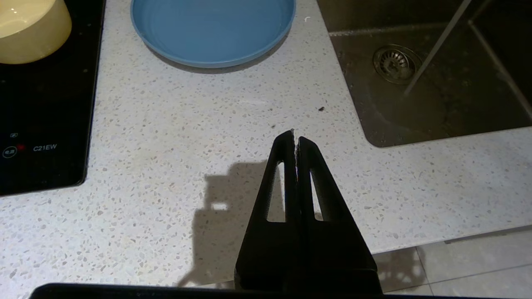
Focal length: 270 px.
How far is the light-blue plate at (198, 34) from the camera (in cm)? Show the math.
Real size ≈ 16.6 cm
Edge pixels: (137, 34), (286, 34)
Apparent size = 286 − 137 = 149 px
Distance = focal length × real size / apparent size = 270 × 16.6 / 149 = 30.1 cm
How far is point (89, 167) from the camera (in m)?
0.258
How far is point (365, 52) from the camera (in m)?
0.631
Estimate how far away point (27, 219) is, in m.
0.237
